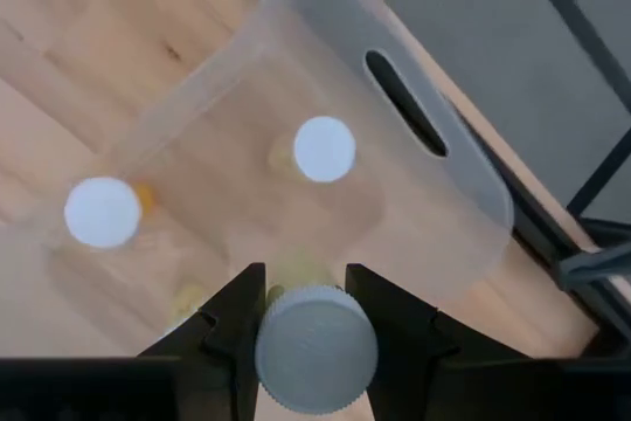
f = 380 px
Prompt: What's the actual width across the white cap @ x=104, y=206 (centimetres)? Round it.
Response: 3 centimetres.

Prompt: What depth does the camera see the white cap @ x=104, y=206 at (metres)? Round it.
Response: 0.14 metres.

